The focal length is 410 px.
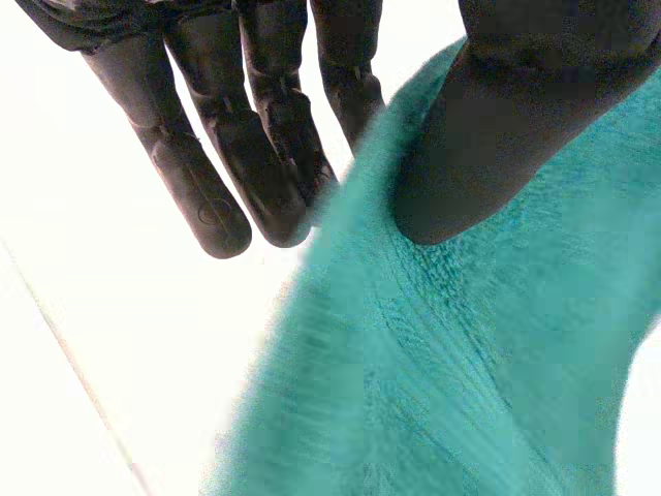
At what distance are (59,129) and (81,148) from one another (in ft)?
0.144

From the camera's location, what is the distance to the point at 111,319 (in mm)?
646

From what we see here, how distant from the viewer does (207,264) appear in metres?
0.644

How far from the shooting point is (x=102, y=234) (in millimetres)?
645

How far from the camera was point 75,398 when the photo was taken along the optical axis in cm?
65.0

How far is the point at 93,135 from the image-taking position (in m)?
0.639

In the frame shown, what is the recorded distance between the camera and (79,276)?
646mm

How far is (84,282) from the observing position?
0.646 m

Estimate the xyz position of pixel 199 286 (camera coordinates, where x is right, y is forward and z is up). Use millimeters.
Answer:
(-208, 641, -56)

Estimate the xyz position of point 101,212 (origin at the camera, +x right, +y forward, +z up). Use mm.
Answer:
(-367, 644, 62)

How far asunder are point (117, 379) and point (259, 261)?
0.298 meters

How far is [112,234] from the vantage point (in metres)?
0.645

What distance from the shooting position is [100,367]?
25.48 inches

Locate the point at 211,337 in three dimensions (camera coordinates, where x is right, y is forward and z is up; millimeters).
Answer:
(-189, 636, -135)
